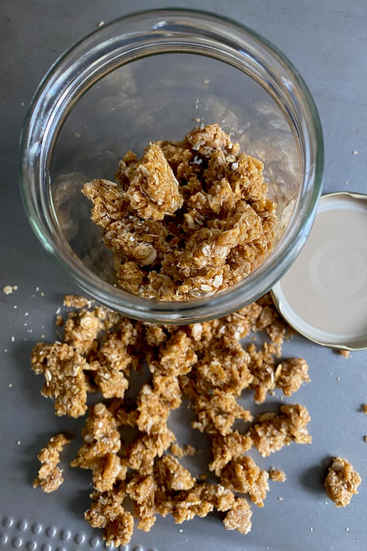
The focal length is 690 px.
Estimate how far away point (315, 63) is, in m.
0.27
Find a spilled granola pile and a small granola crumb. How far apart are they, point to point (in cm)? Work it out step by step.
Spilled granola pile: pixel (169, 383), depth ≈ 25.7 cm
Small granola crumb: pixel (281, 429), depth ≈ 25.8 cm
Offset across the image ≈ 4.6 cm
Depth offset = 25.8 − 25.7 = 0.1 cm
Straight-line distance = √(offset across the image² + depth offset²) = √(4.6² + 0.1²) = 4.6 cm
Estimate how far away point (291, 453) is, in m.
0.27
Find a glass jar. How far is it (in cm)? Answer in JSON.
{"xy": [167, 105], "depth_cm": 24.0}
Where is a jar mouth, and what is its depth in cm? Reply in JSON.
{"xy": [129, 50], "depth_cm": 22.1}
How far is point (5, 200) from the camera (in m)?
0.27
